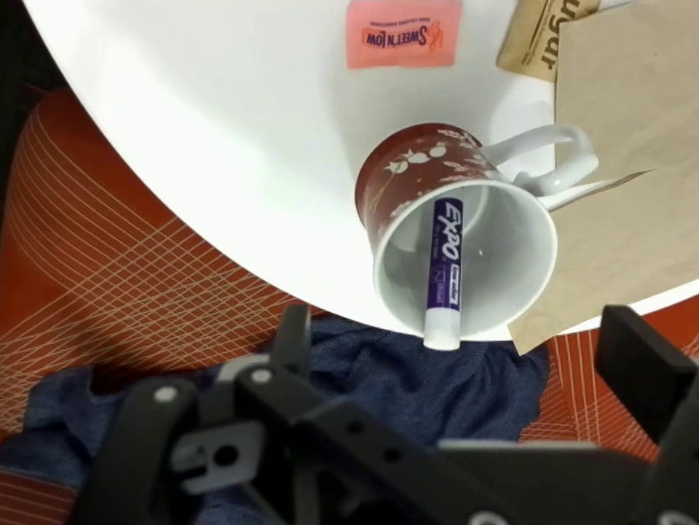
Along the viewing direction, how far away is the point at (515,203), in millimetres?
It's 268mm away.
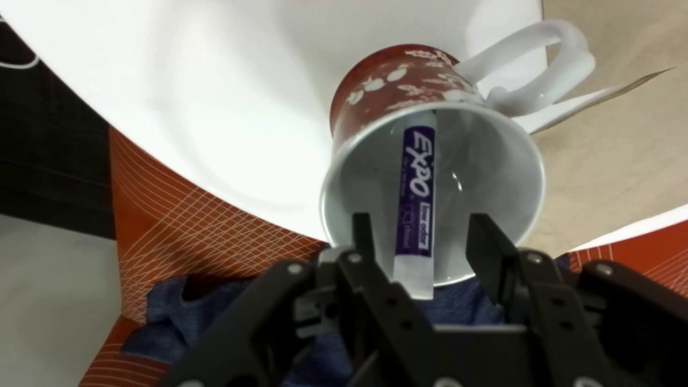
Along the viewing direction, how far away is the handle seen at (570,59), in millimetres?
It's 141mm away.
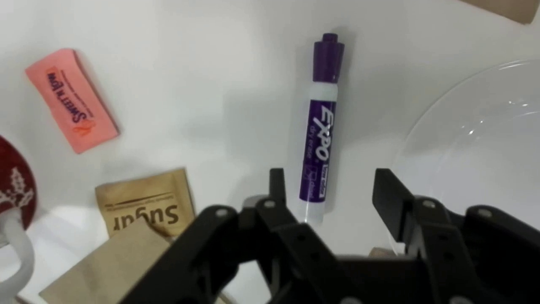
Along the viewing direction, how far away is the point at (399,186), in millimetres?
It's 141mm away.
